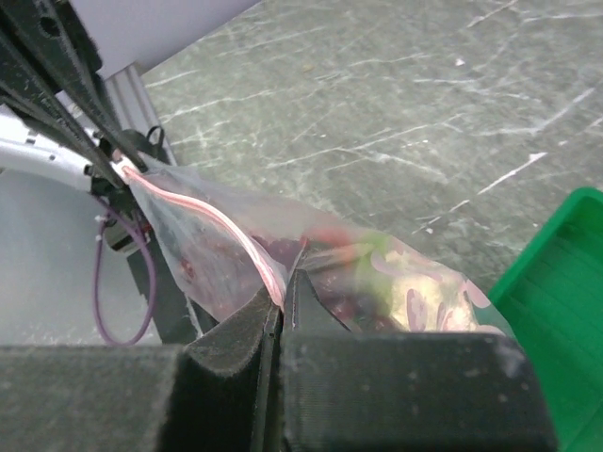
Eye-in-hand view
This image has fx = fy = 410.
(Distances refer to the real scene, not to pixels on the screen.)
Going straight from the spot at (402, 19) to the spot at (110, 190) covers 19.6 inches.
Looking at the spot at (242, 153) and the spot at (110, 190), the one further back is the spot at (242, 153).
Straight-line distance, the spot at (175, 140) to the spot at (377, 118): 12.6 inches.
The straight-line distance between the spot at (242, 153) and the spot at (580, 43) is 19.4 inches.
